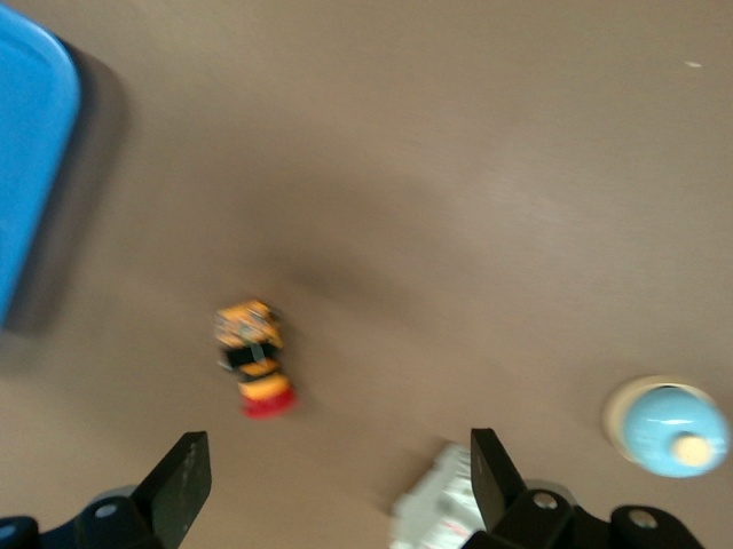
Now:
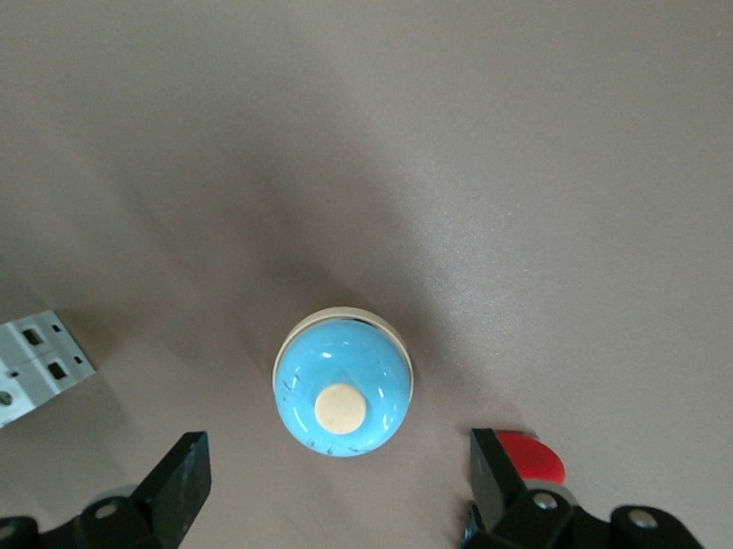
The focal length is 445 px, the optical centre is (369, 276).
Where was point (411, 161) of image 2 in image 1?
[657, 276]
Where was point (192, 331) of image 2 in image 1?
[548, 426]
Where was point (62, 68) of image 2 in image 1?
[423, 307]
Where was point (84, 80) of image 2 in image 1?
[437, 309]
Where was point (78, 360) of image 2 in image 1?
hidden
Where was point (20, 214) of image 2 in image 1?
[423, 396]
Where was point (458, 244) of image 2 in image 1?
[707, 313]
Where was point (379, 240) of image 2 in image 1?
[652, 331]
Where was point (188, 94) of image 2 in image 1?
[501, 292]
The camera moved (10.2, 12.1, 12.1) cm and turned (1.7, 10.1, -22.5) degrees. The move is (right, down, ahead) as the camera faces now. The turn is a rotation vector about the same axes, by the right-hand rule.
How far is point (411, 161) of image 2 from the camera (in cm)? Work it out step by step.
Same point in image 1: (657, 276)
Lens distortion: small
Without the rotation = (657, 276) rotated by (-1.7, -10.1, 22.5) degrees = (537, 375)
Disparity in y = 375 - 161 = 214 px
Pixels from centre = 375 - 276 = 99 px
Depth = (focal length × move down - pixels from centre × move ahead) / disparity = (445 × 12.1 - 99 × 12.1) / 214 = (5384.5 - 1197.9) / 214 = 4186.6 / 214 = 19.6 cm
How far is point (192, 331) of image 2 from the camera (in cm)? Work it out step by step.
Same point in image 1: (548, 426)
Lens distortion: small
Without the rotation = (548, 426) rotated by (-1.7, -10.1, 22.5) degrees = (396, 475)
Disparity in x = 396 - 192 = 204 px
Pixels from centre = 396 - 369 = 27 px
Depth = (focal length × move right - pixels from centre × move ahead) / disparity = (445 × 10.2 - 27 × 12.1) / 204 = (4539 - 326.7) / 204 = 4212.3 / 204 = 20.6 cm
